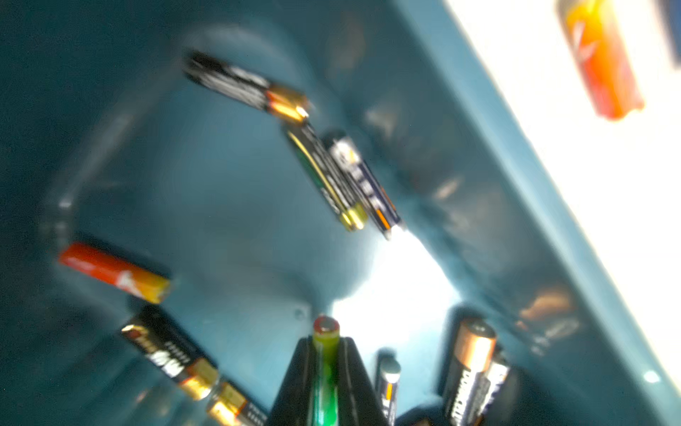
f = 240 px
- In terms of distance to the camera, which is greater: the point at (322, 384) or the point at (421, 270)? Reply in plain English.
- Of the point at (322, 384) and the point at (421, 270), the one with the larger depth is the point at (421, 270).
- Estimate how far from the lens the point at (549, 93) is. Measure in centimeters. Reply in plain English.
- The camera's distance to the point at (549, 93) comes out to 9 cm.
- I'd like the distance from the camera to the point at (113, 55). Measure in centimeters. Reply in plain English.
- The point at (113, 55) appears at a camera distance of 8 cm.
- distance camera the point at (296, 140)
Measure in centimeters. Reply in plain English.
- The distance from the camera to the point at (296, 140) is 10 cm.
- Could you estimate how far the point at (555, 64) is from the camera? Measure in centimeters. Reply in plain English.
- The depth of the point at (555, 64) is 9 cm.
- Along the viewing direction, how far away is the point at (210, 162)? Measure in centimeters. Reply in plain English.
- The point at (210, 162) has a depth from the camera of 10 cm.
